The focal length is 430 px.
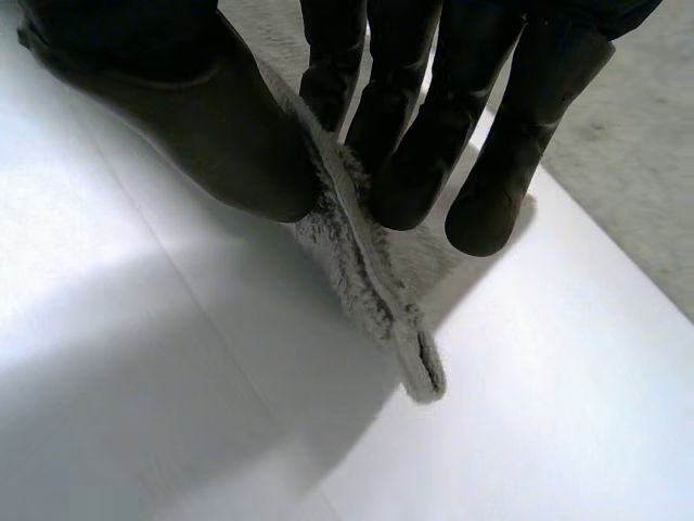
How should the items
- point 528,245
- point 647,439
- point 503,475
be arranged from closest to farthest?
point 503,475, point 647,439, point 528,245

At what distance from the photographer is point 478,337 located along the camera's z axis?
0.827ft

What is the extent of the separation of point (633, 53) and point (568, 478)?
1.618 feet

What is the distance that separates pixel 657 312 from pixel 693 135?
0.665ft

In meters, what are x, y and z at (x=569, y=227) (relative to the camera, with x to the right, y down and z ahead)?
(0.259, -0.034, 0.486)

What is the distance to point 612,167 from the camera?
530 mm

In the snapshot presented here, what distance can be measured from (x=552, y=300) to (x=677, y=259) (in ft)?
0.97

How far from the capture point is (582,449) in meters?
0.23

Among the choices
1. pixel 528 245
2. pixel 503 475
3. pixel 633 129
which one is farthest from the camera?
pixel 633 129

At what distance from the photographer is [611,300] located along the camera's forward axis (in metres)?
0.41

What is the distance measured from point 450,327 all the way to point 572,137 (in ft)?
1.41

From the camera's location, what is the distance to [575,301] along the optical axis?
1.182 feet

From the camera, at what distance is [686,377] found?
1.290 ft

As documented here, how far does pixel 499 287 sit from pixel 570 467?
0.12 metres

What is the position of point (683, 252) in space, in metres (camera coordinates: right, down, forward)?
(0.408, -0.006, 0.507)

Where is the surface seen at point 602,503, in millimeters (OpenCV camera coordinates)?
(133, 126, 217)

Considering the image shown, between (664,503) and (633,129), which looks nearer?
(664,503)

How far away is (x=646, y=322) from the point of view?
42.8cm

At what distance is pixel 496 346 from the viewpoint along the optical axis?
255 millimetres

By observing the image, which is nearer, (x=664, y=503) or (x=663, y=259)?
(x=664, y=503)

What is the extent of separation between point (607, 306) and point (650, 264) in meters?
0.20

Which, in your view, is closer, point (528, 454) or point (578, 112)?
point (528, 454)

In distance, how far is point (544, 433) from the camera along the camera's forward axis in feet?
0.75
